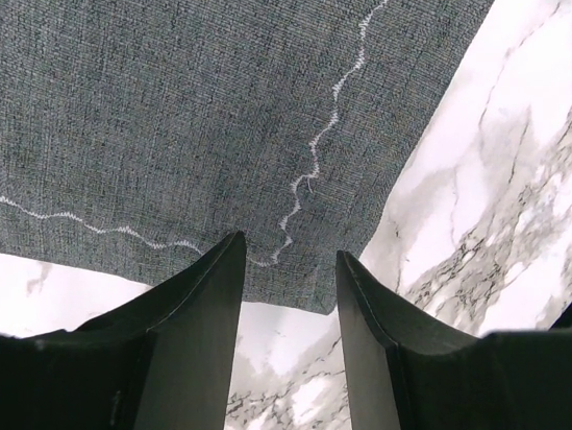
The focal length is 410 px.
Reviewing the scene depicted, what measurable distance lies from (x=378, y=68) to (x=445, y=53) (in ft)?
0.080

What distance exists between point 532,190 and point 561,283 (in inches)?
2.47

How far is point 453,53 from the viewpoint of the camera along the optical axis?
141 mm

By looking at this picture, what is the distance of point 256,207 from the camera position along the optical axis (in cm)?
16.7

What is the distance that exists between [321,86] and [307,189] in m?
0.041

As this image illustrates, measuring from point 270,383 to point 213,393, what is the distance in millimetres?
122

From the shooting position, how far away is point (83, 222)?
0.166 metres

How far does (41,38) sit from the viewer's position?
0.132 metres

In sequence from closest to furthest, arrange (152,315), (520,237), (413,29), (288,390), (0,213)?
(152,315)
(413,29)
(0,213)
(520,237)
(288,390)

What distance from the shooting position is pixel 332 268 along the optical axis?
0.610 feet

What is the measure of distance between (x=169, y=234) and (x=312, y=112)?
0.077 metres

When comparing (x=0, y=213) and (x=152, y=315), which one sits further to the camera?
(x=0, y=213)

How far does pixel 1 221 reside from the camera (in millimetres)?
164

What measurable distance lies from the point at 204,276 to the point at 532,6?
5.55 inches

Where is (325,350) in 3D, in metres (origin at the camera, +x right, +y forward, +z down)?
(0.021, 0.213, 0.070)

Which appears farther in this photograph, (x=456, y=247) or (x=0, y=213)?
(x=456, y=247)

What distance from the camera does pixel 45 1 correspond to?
0.127 metres

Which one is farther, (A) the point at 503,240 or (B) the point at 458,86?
(A) the point at 503,240

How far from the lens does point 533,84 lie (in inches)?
5.84

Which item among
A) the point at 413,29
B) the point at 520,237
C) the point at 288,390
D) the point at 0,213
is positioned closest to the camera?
the point at 413,29

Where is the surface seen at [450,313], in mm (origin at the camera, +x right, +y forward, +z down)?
(84, 205, 50)

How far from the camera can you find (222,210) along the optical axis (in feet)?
0.549

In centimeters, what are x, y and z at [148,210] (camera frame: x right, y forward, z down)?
(-5.5, 16.5, -0.2)
